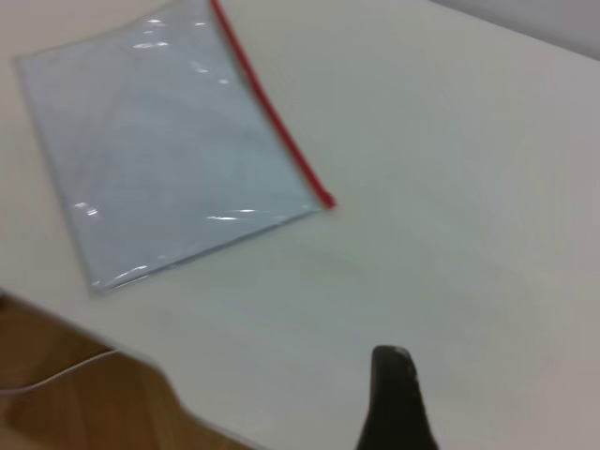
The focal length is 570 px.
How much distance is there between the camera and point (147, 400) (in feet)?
4.078

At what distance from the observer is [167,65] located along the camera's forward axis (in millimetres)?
642

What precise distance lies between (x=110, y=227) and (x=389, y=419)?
1.553 feet

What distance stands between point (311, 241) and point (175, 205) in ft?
0.441

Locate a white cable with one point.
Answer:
[56,375]

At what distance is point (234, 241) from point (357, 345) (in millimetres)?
147

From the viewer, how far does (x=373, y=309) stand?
509mm

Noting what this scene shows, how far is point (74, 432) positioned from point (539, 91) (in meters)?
1.084

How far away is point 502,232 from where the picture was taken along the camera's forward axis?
1.856 feet

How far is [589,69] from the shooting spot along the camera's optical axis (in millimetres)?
703

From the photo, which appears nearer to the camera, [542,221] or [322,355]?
[322,355]

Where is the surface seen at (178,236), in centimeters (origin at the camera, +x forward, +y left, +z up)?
(52.9, 10.8, -0.6)

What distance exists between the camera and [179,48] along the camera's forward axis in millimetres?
657

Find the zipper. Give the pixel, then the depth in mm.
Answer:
(276, 121), 612 mm

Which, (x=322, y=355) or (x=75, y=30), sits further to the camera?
(x=75, y=30)

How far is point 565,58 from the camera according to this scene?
2.330ft

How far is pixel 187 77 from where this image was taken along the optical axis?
635 mm

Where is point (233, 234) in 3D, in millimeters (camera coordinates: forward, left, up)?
(535, 57, -5)
